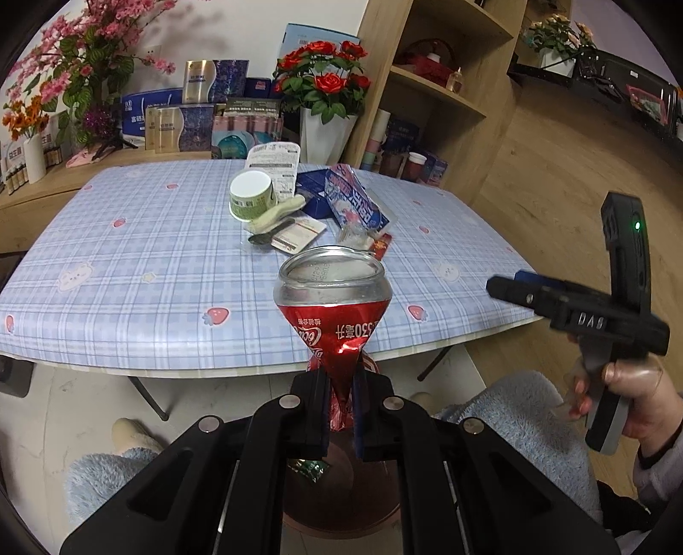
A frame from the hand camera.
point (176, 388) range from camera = 607 millimetres
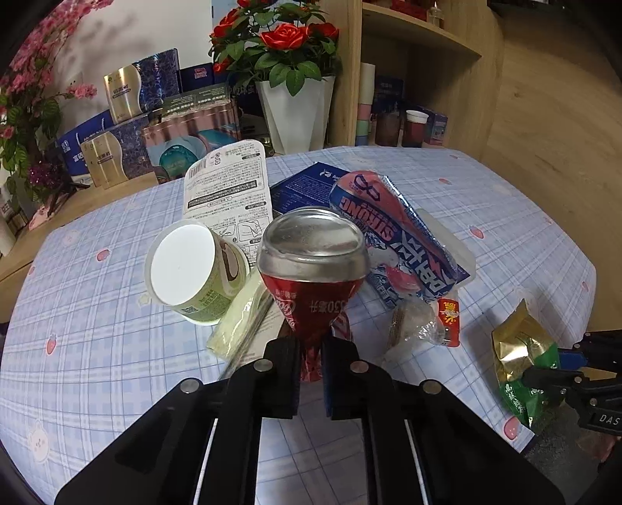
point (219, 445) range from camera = 42 millimetres
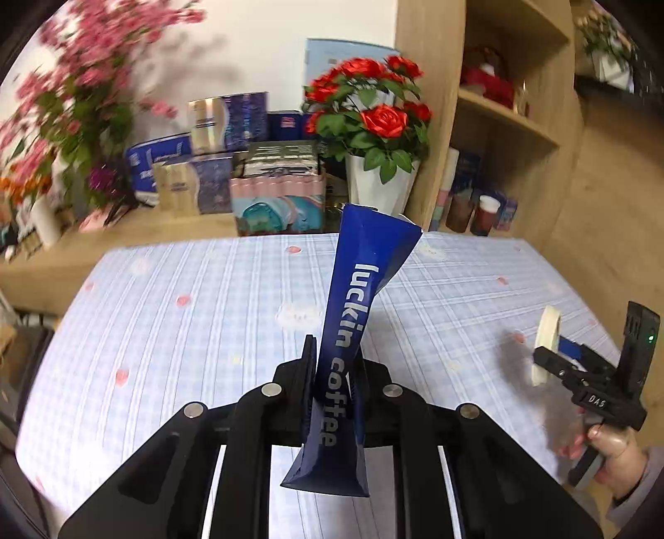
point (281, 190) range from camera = 487 millimetres
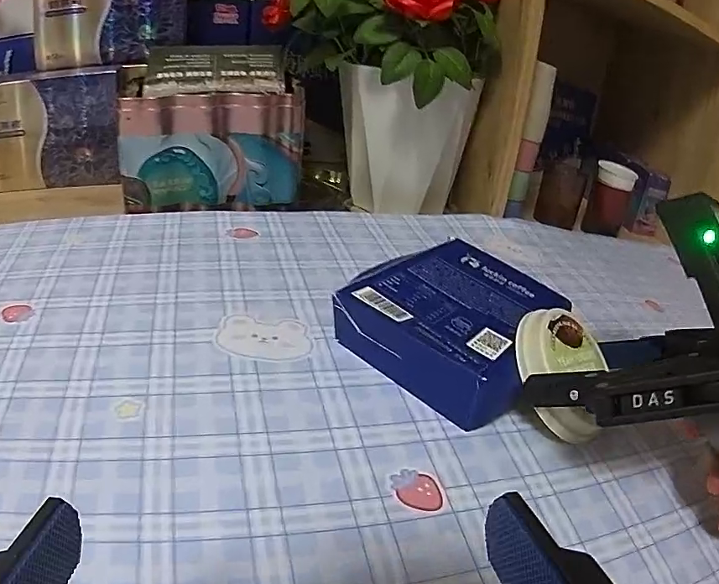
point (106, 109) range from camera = 593 millimetres
